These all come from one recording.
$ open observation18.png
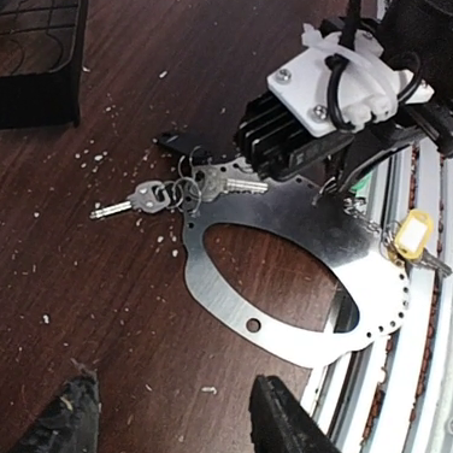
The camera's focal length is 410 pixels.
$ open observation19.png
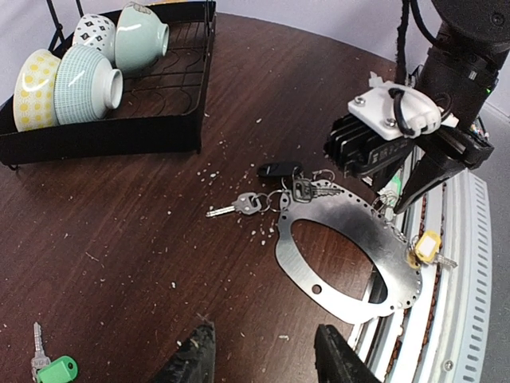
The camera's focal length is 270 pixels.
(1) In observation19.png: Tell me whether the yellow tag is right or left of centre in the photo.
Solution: right
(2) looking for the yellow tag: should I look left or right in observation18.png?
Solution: right
